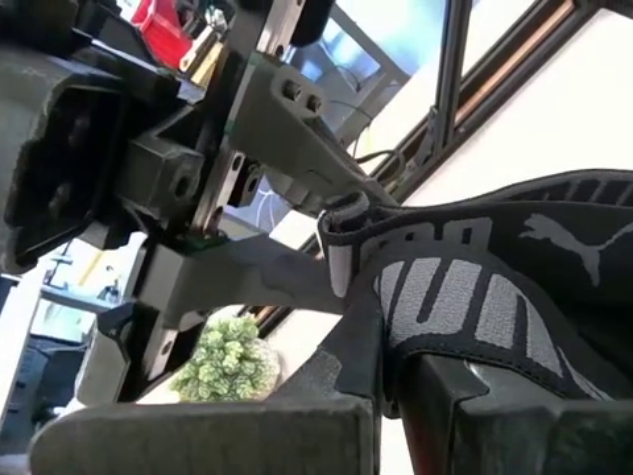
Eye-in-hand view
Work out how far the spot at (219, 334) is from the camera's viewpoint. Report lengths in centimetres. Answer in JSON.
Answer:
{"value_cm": 56.3}
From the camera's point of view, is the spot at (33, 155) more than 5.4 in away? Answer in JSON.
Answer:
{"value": false}
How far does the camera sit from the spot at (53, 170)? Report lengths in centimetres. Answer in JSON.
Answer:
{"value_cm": 11.3}
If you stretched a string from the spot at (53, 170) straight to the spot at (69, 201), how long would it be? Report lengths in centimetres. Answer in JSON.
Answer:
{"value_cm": 1.4}
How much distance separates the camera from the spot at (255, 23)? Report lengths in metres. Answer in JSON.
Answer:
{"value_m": 0.137}
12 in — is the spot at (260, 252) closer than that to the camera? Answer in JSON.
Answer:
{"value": true}
